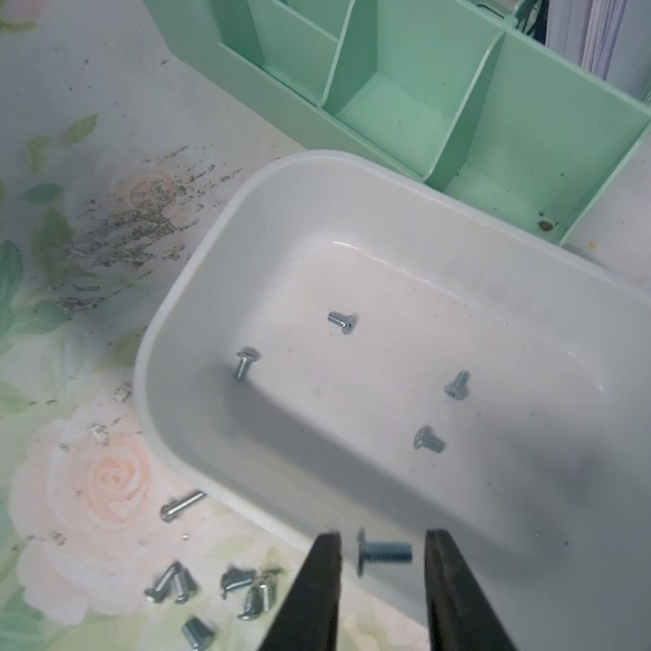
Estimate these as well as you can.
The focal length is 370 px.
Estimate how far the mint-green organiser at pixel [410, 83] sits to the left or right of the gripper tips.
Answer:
right 2.4 cm
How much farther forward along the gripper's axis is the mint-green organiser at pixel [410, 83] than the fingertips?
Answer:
around 22.3 cm
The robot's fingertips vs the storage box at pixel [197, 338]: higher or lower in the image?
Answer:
lower
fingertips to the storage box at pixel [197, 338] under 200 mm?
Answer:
yes
